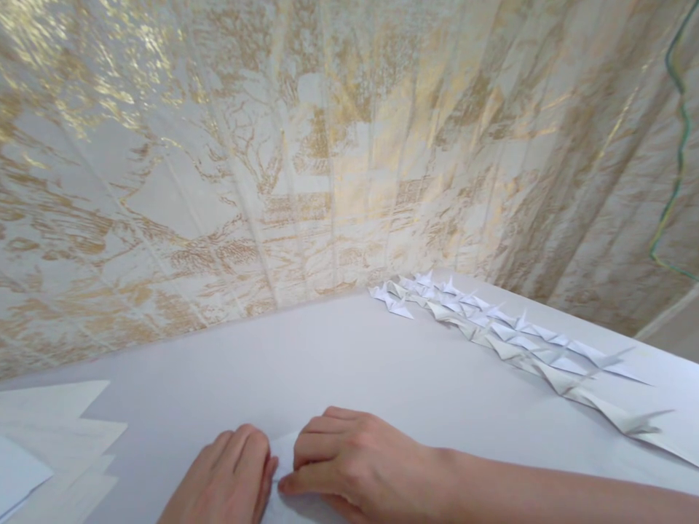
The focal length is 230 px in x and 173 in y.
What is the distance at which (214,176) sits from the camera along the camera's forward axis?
0.912ft

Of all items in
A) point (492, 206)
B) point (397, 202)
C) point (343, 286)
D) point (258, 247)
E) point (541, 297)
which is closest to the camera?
point (258, 247)

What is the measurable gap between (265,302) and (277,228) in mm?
205

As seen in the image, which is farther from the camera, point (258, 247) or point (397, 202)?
point (397, 202)

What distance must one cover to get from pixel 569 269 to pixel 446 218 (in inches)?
23.45

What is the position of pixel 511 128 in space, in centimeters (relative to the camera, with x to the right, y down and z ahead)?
(35.3, -38.8, 51.9)

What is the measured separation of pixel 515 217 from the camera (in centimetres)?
67.1

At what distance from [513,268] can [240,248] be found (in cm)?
95.7

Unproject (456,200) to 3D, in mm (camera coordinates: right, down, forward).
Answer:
(252, -194, 554)

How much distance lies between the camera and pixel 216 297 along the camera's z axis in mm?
384

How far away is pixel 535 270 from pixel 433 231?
0.630 m

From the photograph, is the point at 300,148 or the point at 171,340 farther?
the point at 171,340

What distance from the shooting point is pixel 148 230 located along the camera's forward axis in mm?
281

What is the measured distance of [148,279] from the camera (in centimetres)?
31.2

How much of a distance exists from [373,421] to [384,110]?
19.32 inches

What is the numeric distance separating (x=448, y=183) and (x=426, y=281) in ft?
0.980

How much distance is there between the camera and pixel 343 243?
0.439 meters

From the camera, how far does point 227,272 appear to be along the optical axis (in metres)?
0.360

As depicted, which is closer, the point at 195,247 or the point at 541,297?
the point at 195,247

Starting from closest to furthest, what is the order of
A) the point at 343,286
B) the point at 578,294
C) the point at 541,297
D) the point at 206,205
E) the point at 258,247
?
1. the point at 206,205
2. the point at 258,247
3. the point at 343,286
4. the point at 578,294
5. the point at 541,297

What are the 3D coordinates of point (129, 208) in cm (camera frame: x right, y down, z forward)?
(-25.5, -8.2, 25.9)

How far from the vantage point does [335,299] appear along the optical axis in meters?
0.525

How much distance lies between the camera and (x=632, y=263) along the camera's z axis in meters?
0.714
